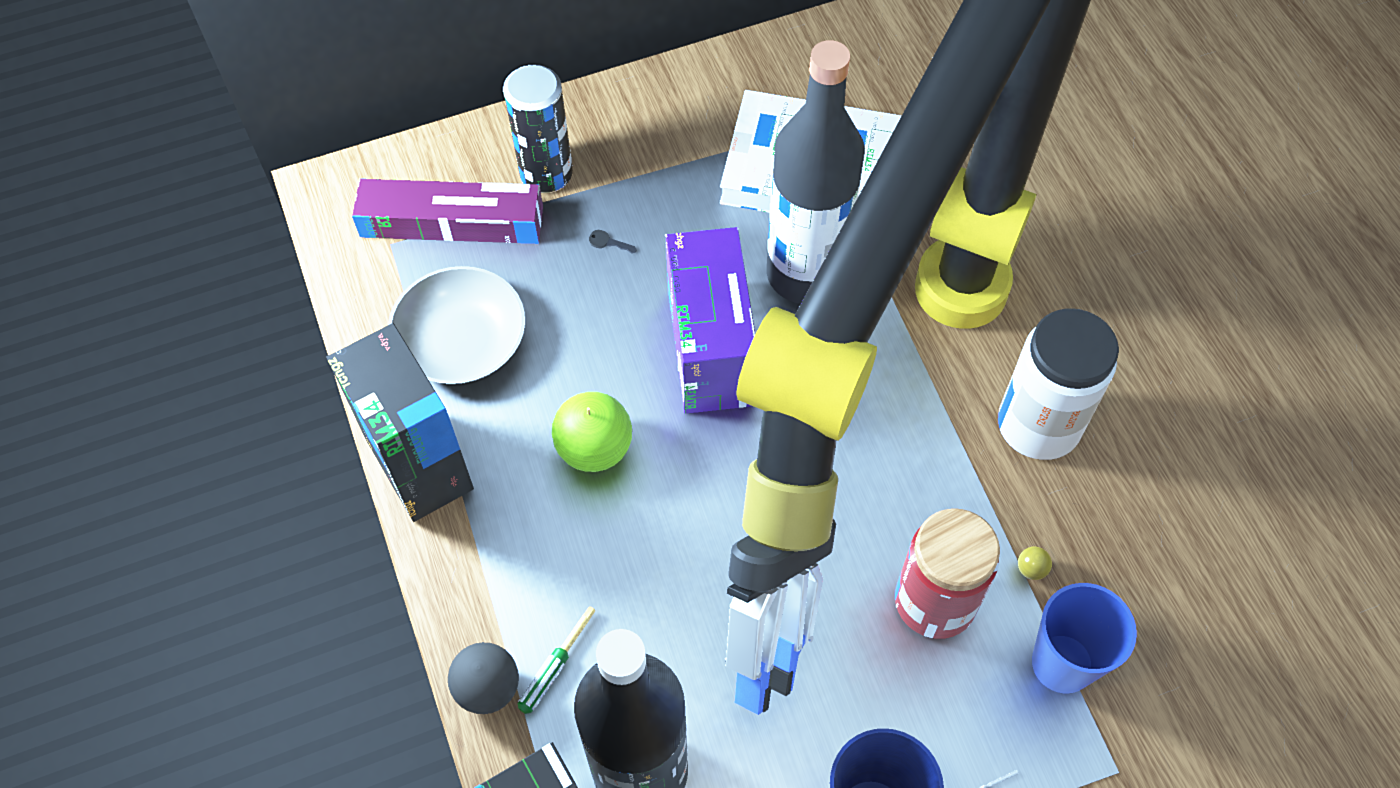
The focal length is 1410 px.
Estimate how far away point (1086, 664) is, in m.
1.16
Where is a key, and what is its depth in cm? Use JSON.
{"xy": [607, 241], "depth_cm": 136.5}
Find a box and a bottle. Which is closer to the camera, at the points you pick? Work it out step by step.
Box: at (448, 211), depth ≈ 134.2 cm
Bottle: at (632, 717), depth ≈ 91.9 cm
Depths: 91.9 < 134.2
Closer: bottle
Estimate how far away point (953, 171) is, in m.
0.92
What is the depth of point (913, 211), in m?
0.91
